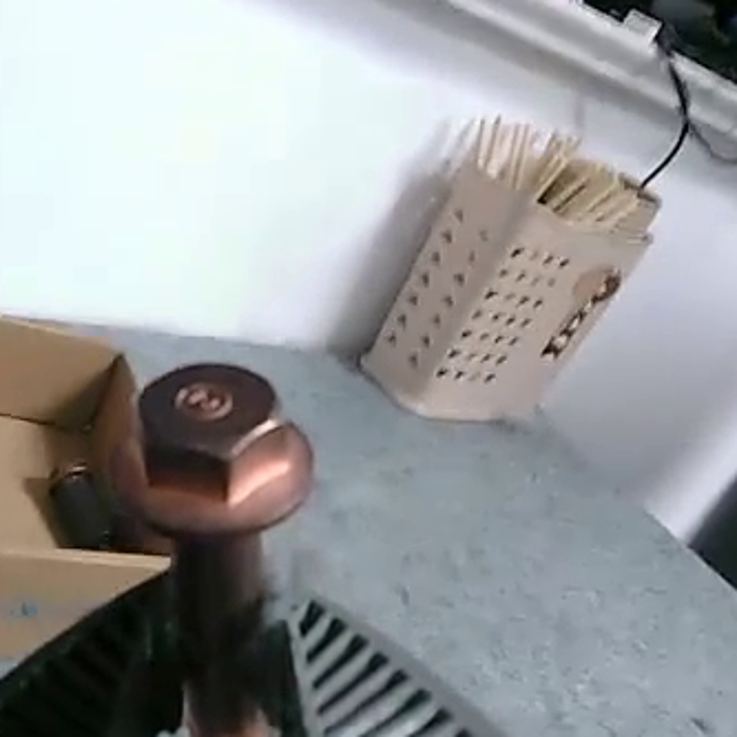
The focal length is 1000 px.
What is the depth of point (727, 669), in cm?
56.0
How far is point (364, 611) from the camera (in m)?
0.46
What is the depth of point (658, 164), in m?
0.67
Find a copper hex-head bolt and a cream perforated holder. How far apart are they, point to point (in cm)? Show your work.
Copper hex-head bolt: at (222, 432), depth ≈ 10.1 cm
Cream perforated holder: at (505, 310), depth ≈ 61.8 cm
Offset across the image ≈ 18.0 cm
Depth offset = 61.8 - 10.1 = 51.7 cm
Total distance = √(offset across the image² + depth offset²) = √(18.0² + 51.7²) = 54.7 cm
